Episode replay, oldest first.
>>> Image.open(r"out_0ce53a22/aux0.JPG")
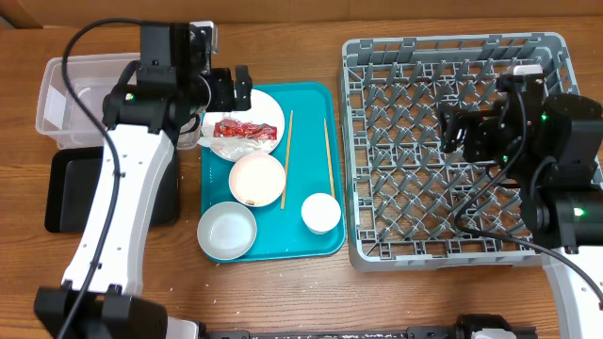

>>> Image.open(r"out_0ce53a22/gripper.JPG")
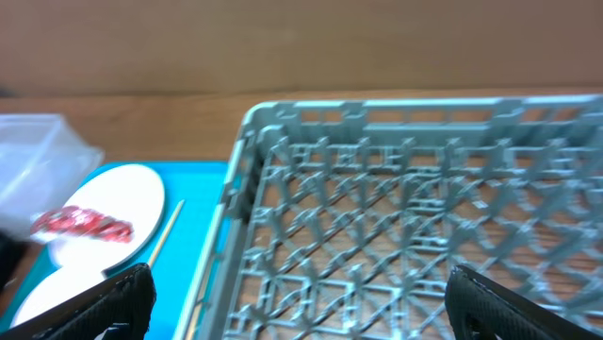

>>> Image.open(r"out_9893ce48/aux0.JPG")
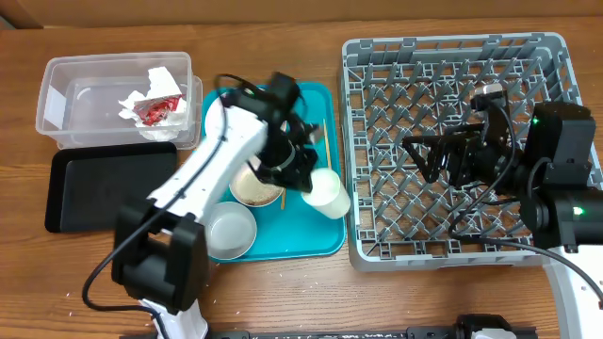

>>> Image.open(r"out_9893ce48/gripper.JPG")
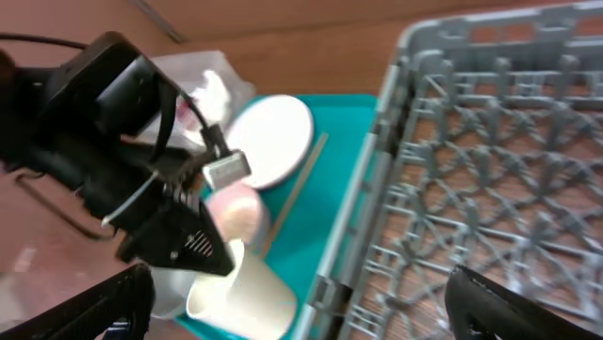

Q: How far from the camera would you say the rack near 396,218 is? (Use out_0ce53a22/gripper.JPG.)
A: 406 mm
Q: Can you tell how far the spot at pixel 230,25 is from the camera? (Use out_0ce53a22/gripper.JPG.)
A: 504 mm
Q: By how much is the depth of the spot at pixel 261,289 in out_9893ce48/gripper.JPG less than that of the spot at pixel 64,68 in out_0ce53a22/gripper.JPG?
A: 392 mm
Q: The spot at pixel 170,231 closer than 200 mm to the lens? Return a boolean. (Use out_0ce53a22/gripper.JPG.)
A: false
